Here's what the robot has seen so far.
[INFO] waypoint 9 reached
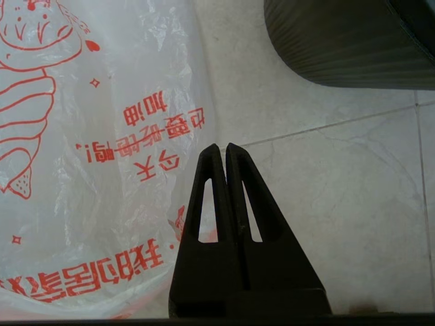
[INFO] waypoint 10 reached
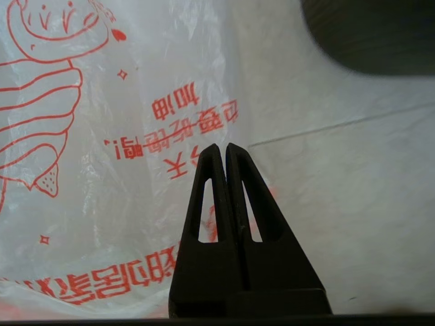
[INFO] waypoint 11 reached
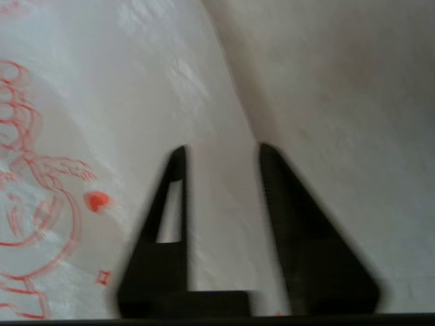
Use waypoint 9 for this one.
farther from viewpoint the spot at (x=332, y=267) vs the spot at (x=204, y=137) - The spot at (x=332, y=267).
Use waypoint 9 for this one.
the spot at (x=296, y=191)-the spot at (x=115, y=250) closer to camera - The spot at (x=115, y=250).
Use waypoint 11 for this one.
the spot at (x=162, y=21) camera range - 0.184 m.
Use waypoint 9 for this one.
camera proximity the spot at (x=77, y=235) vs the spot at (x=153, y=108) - The spot at (x=77, y=235).
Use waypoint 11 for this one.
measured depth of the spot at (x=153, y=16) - 0.185 m.
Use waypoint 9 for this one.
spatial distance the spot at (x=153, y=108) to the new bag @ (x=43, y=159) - 0.113 m.
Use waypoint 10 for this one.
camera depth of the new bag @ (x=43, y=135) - 0.258 m.
